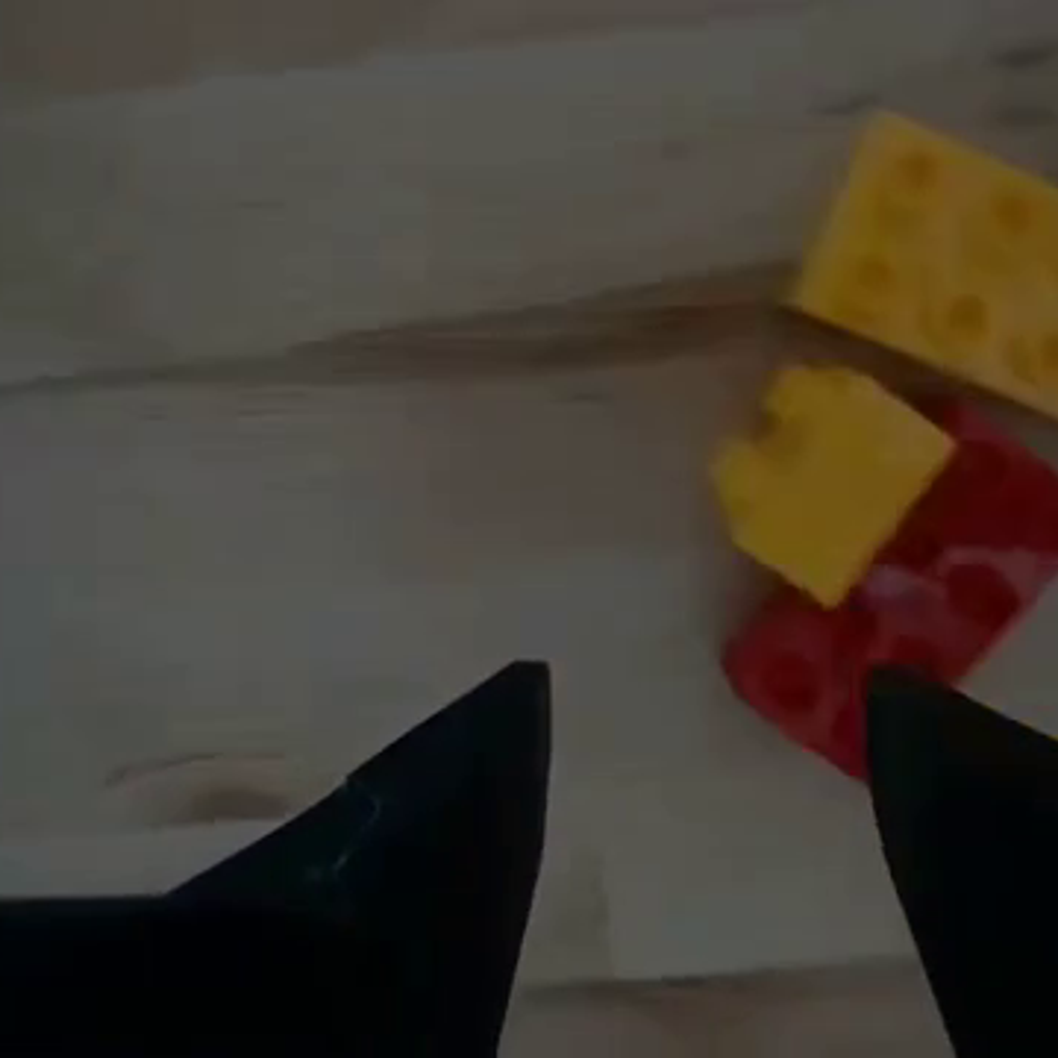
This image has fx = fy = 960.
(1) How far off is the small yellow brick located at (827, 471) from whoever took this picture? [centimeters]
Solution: 15.2
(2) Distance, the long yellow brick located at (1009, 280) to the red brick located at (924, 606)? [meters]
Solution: 0.055
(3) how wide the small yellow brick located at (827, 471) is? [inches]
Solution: 1.1
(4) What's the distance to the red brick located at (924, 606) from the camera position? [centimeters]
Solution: 16.2
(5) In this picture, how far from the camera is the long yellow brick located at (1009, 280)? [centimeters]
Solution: 14.9
